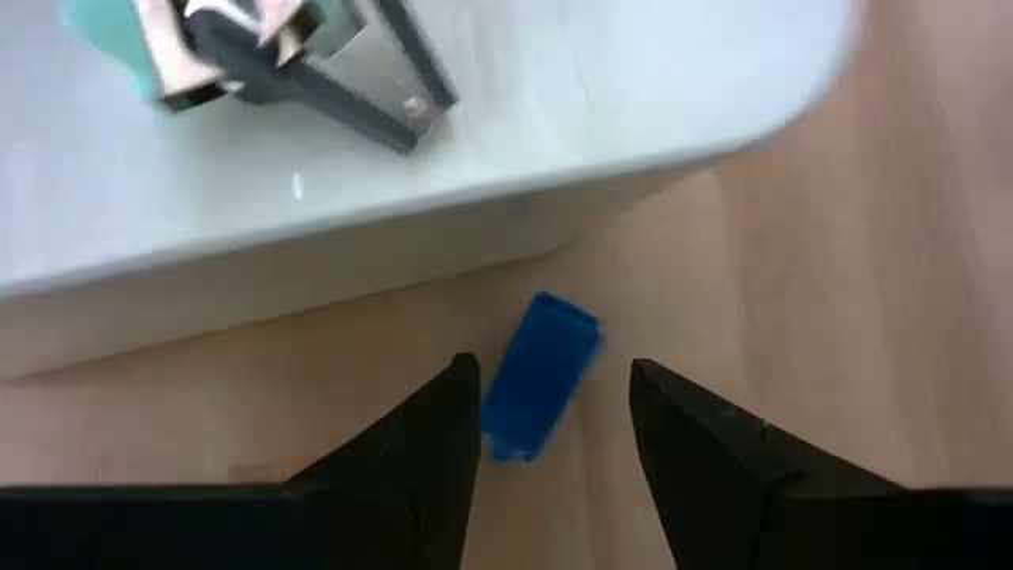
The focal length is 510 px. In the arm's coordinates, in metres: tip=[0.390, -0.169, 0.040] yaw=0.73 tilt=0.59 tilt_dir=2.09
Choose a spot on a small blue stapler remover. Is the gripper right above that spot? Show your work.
Small blue stapler remover: at (538, 376)
Going straight down, the gripper lands at: (535, 385)
Error right in the picture ≈ 0.001 m
Error up in the picture ≈ 0.001 m
Picture right, in the arm's axes = (cos(yaw), sin(yaw)) = (cos(0.73), sin(0.73)) = (0.745, 0.667)
Picture up, in the arm's axes = (-sin(yaw), cos(yaw)) = (-0.667, 0.745)
Move = error right × picture right + error up × picture up = 0.001 × (0.745, 0.667) + 0.001 × (-0.667, 0.745) = (0.000, 0.001) m
New position = tip + move = (0.390, -0.169) + (0.000, 0.001) = (0.390, -0.168) m
Distance to move = √(0.000² + 0.001²) = 0.001 m
Lined up (within 0.02 m)? 0.001 < 0.02, so yes
